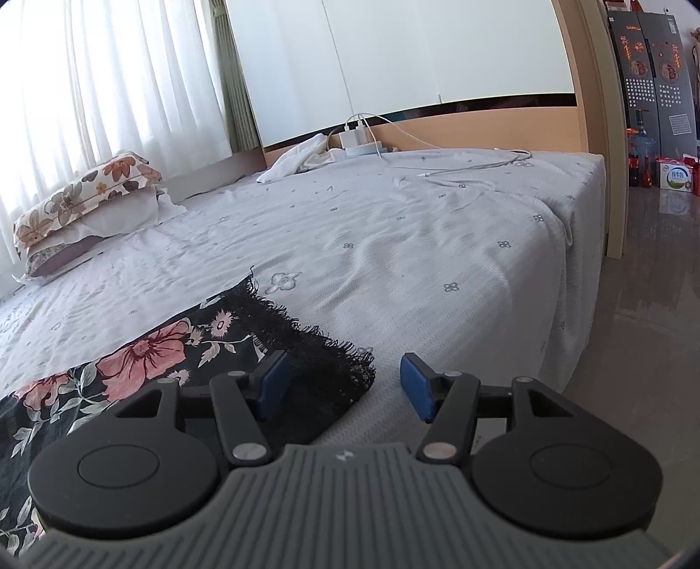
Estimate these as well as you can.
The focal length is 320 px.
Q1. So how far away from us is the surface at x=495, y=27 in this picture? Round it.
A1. ~55cm.

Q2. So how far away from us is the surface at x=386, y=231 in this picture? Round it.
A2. ~35cm.

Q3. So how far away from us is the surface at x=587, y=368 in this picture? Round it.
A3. ~64cm.

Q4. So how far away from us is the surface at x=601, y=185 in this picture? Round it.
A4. ~45cm.

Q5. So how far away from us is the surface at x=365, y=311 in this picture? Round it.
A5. ~22cm.

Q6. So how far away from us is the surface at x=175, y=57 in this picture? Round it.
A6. ~131cm.

